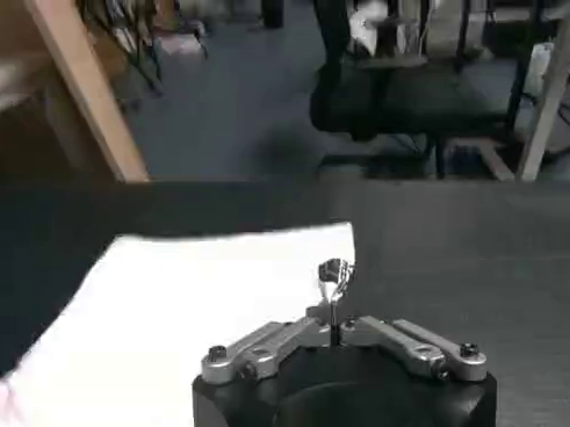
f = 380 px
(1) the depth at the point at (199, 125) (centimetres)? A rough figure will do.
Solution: roughly 266 centimetres
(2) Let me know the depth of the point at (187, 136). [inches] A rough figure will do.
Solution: roughly 101 inches
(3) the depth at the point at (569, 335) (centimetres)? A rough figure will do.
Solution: roughly 19 centimetres
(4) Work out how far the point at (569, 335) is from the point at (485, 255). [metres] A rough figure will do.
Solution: roughly 0.07 metres
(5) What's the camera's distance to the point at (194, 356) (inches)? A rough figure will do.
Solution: roughly 8 inches
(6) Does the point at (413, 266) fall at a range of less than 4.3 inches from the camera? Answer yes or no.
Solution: no
